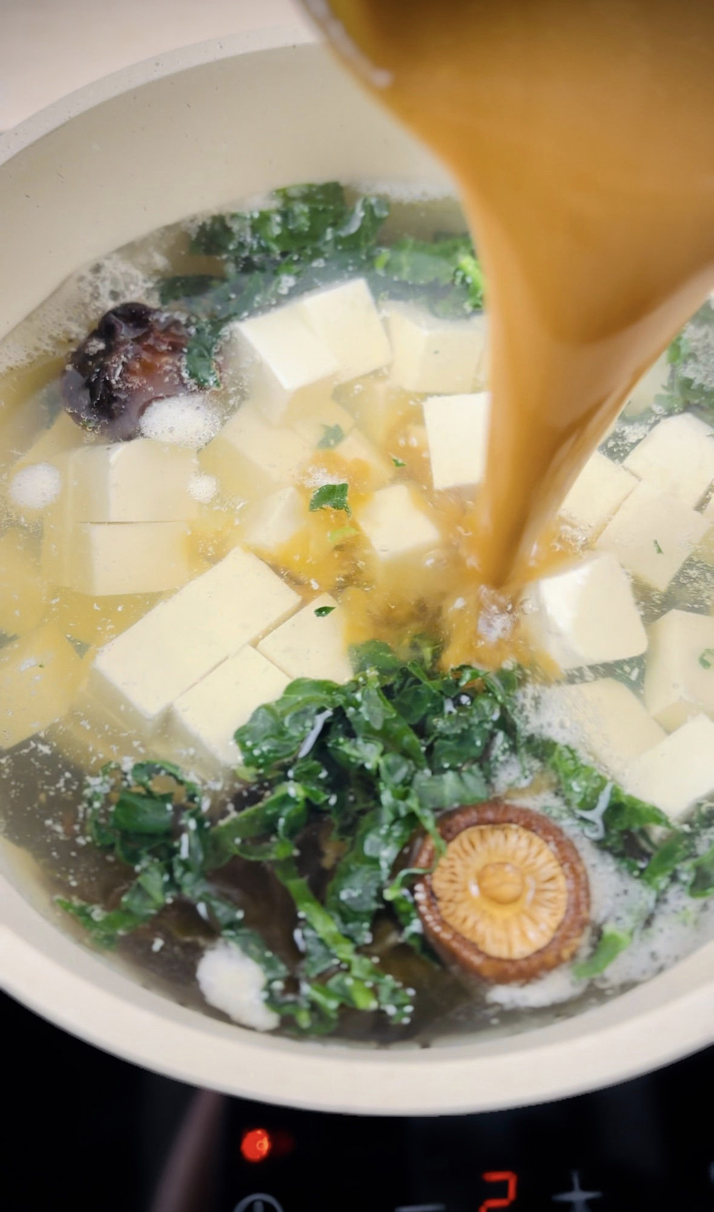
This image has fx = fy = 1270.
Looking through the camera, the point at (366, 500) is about 0.340 metres away.
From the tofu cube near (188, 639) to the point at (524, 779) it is 0.088 metres.
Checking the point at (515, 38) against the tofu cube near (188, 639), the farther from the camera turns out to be the tofu cube near (188, 639).
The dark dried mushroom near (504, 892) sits 0.268 metres from the camera.
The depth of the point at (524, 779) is 0.298 metres.
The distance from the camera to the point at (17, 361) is 0.341 metres.
